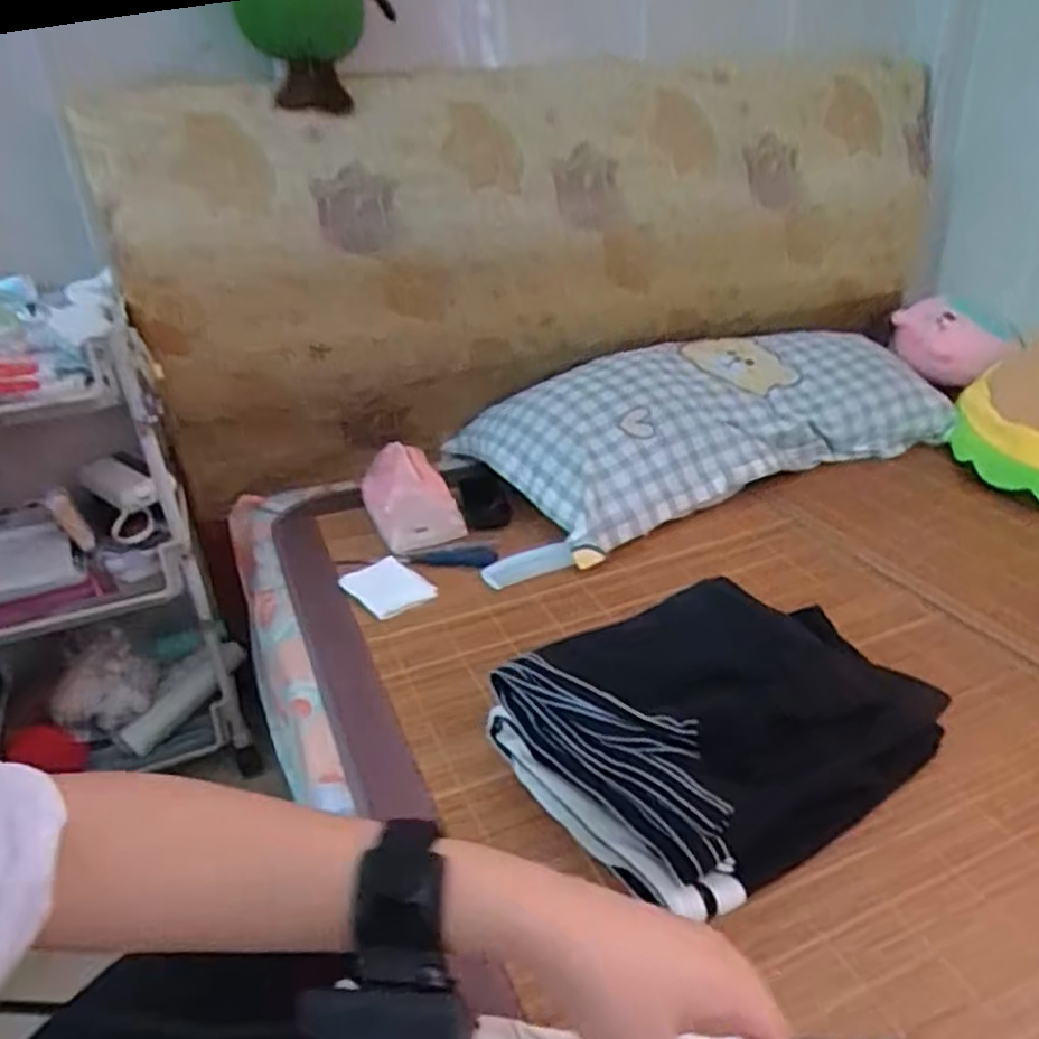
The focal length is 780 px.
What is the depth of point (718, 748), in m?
0.56
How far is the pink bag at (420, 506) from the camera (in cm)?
93.4
